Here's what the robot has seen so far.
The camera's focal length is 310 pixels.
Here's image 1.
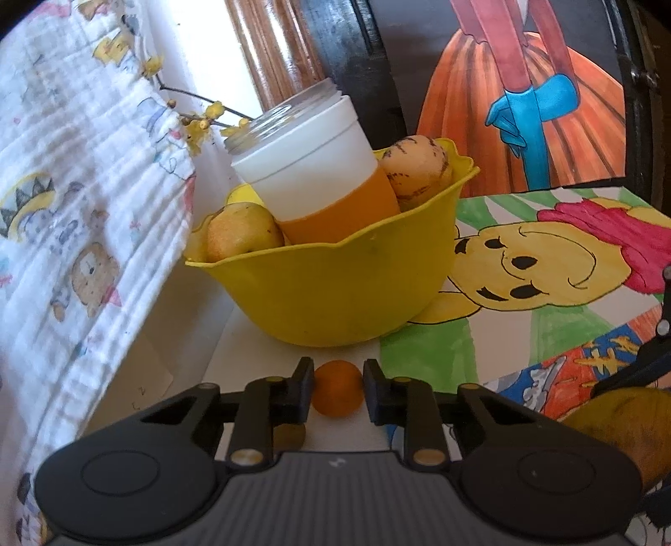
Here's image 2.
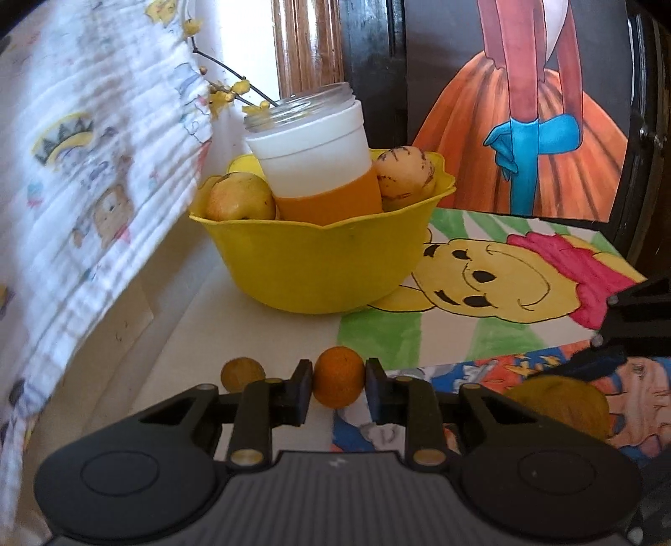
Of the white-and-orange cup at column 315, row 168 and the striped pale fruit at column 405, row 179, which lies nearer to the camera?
The white-and-orange cup.
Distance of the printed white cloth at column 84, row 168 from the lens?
About 0.106 m.
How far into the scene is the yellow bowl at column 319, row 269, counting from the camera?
About 0.191 m.
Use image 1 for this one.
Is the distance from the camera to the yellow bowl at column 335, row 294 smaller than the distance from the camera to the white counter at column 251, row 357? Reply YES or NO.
YES.
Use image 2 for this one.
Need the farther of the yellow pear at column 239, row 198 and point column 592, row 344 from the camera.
The yellow pear at column 239, row 198.
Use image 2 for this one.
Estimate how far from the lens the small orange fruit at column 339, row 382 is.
About 0.148 m.
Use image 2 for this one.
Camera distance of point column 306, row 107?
About 0.168 m.
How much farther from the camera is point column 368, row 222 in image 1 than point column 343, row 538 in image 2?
0.147 m.
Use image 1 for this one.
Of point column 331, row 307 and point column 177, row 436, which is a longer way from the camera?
Point column 331, row 307.
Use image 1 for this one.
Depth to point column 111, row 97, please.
About 0.117 m.
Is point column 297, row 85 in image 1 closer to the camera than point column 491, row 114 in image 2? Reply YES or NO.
YES.
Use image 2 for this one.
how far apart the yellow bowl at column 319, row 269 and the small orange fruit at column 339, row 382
About 0.073 m.
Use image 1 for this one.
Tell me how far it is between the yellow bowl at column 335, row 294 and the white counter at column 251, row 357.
About 0.107 m.
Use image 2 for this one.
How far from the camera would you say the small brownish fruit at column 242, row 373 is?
About 0.182 m.
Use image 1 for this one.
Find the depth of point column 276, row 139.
About 0.148 m.
